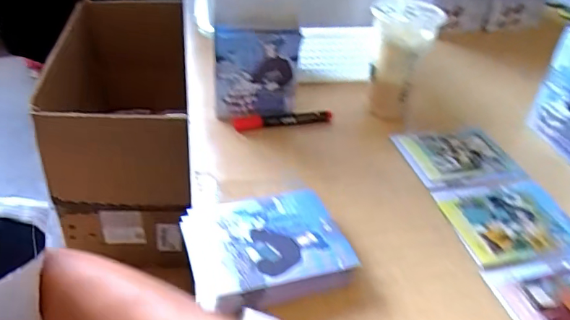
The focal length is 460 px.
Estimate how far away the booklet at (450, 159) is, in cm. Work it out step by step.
Edge pixels: (391, 136), (526, 176)
True span: about 18.8 cm
Span in pixels = sqrt((526 - 391)^2 + (176 - 136)^2) = 141 px
Distance from the camera = focal length * true span / span in pixels = 460 * 18.8 / 141 = 61.3 cm
